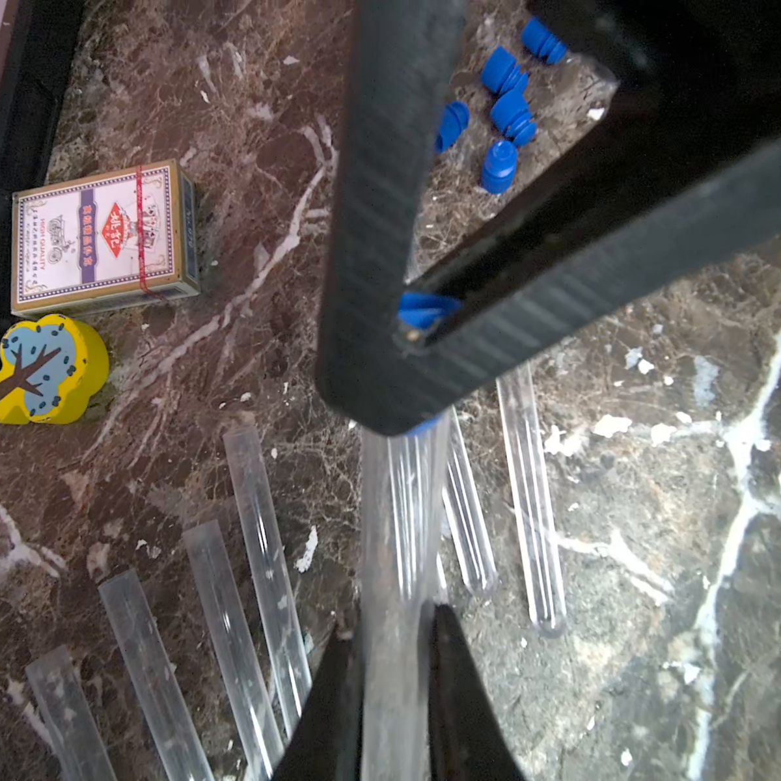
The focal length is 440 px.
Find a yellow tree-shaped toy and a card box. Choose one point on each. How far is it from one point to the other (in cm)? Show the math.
Yellow tree-shaped toy: pixel (46, 369), depth ≈ 20.9 cm
Card box: pixel (105, 235), depth ≈ 21.1 cm
Gap across the image ≈ 6.6 cm
Depth gap = 21.1 - 20.9 = 0.2 cm
Straight-line distance = √(gap across the image² + depth gap²) = √(6.6² + 0.2²) = 6.6 cm
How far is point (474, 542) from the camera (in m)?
0.189
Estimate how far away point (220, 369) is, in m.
0.214
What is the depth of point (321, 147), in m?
0.224
